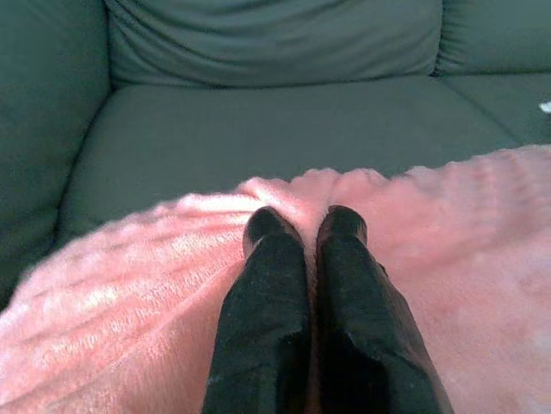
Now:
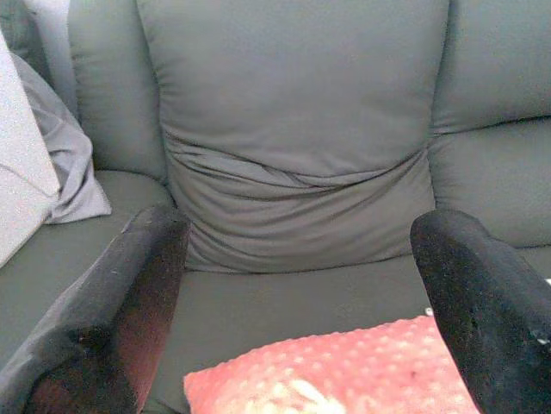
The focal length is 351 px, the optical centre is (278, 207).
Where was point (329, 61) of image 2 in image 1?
out of view
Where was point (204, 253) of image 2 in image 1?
[144, 58]
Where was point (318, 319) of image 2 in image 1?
[295, 136]
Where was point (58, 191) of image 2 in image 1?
out of view
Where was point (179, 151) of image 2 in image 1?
out of view
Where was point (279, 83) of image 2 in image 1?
out of view
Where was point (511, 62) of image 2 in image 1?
out of view
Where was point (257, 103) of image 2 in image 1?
out of view
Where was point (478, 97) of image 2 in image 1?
out of view
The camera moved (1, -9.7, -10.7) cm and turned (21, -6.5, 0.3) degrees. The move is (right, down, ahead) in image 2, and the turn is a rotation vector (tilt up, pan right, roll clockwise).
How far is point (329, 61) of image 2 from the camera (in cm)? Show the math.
Same point in image 1: out of view, so can't triangulate
Estimated depth ≈ 54.8 cm
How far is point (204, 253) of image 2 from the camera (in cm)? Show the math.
Same point in image 1: (144, 58)
Lens distortion: small
Without the rotation = (144, 58) rotated by (-21, 6.5, -0.3) degrees = (196, 198)
Shift in y = 198 - 253 = -55 px
Pixels from centre = 198 - 207 = -9 px
Depth = (focal length × move down - pixels from centre × move ahead) / shift = (351 × (-9.7) - (-9) × (-10.7)) / (-55) = (-3404.7 - 96.3) / (-55) = -3501 / (-55) = 63.7 cm
